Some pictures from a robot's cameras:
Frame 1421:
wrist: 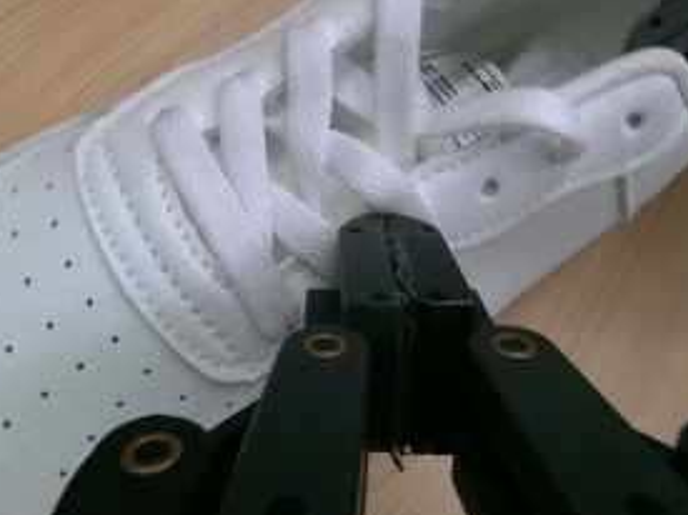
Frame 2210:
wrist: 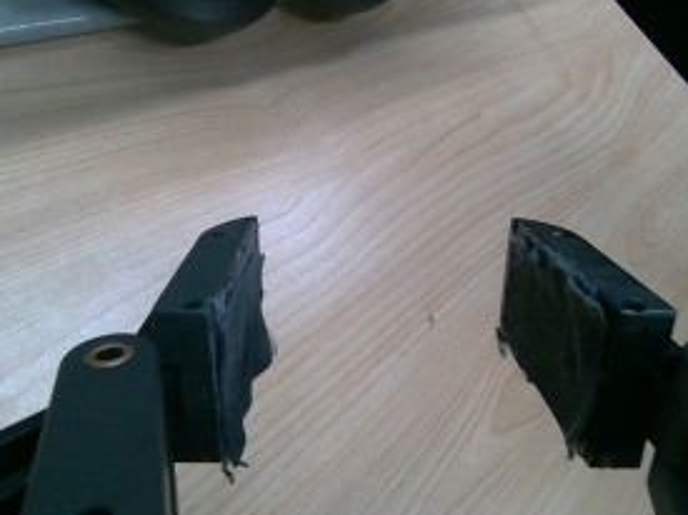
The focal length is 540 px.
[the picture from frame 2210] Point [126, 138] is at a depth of 210 mm.
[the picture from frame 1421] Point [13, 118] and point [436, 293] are 146 mm apart.
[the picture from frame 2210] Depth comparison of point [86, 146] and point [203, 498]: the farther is point [86, 146].
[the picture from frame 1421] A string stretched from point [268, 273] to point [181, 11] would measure 138 mm.
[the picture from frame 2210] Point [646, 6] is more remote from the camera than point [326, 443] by 406 mm.
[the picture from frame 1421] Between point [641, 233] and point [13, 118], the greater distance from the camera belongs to point [641, 233].
